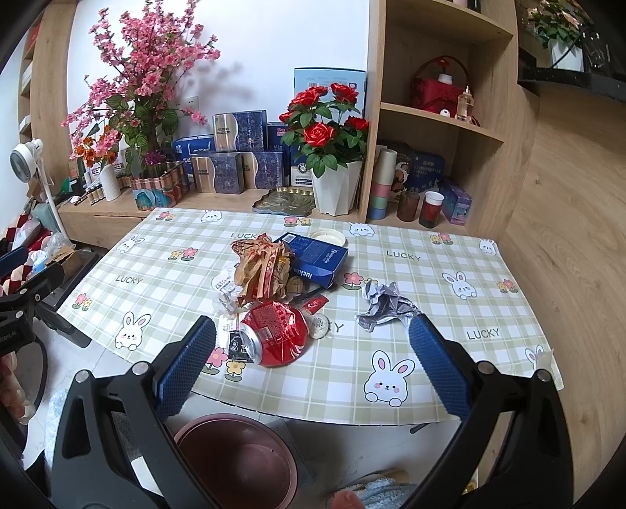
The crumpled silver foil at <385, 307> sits 15.2 inches from the camera.
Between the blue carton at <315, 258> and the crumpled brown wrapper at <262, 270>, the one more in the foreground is the crumpled brown wrapper.
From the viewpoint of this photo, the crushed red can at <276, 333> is 13.9 inches away.
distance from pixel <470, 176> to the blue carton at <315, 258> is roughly 27.7 inches
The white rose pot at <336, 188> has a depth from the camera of 28.4 inches.
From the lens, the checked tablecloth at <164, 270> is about 19.9 inches away.
